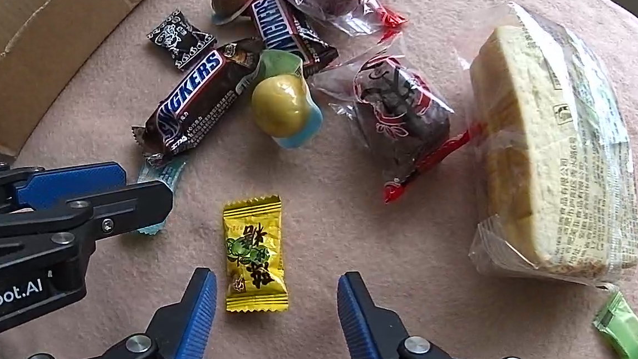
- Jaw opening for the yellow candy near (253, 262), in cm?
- 2.4 cm.
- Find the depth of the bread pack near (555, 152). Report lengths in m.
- 0.089 m.
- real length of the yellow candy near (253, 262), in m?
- 0.047 m.
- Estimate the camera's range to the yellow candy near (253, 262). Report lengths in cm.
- 13.4 cm.
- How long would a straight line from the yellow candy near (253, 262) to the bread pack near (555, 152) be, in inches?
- 4.8 in.
